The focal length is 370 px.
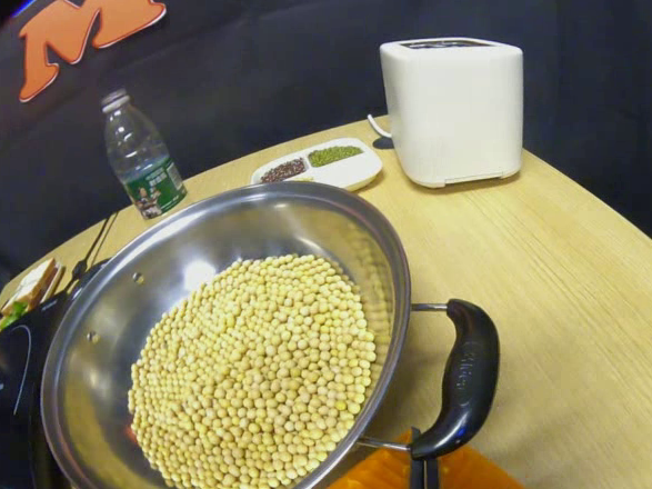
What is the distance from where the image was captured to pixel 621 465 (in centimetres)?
9.2

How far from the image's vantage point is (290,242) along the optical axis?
0.28 metres

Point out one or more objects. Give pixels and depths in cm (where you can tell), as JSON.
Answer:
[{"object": "worktop", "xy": [619, 318], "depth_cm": 16.0}, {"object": "induction cooktop", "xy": [8, 418]}, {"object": "black handle", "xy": [467, 379]}]

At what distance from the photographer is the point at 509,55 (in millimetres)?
229

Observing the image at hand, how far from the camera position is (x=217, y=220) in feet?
0.96

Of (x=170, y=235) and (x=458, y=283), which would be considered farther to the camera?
(x=170, y=235)

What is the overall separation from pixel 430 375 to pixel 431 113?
23.3 cm

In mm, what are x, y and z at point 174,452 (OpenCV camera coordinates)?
(-101, 132, 166)

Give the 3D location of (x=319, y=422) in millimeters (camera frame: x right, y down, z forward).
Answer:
(-8, 100, 158)

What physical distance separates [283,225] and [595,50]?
0.69 metres

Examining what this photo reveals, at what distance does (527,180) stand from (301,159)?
0.29 metres

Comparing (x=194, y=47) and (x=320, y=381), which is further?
(x=194, y=47)

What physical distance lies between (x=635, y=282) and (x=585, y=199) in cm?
12.1

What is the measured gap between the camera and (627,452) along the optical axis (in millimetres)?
95

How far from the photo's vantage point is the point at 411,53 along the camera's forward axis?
250 millimetres

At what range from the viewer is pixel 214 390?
0.20 meters

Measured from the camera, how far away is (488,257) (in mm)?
240

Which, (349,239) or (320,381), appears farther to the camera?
(349,239)
